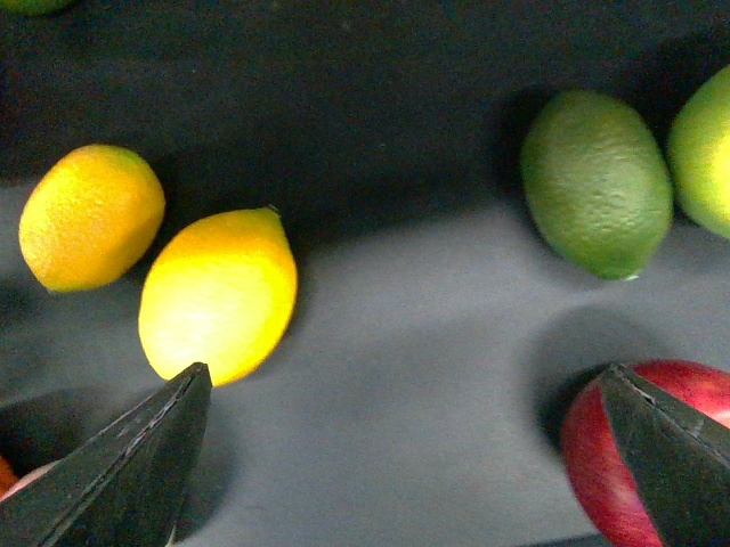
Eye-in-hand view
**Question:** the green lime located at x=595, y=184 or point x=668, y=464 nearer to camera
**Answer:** point x=668, y=464

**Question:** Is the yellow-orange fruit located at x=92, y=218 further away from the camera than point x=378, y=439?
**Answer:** no

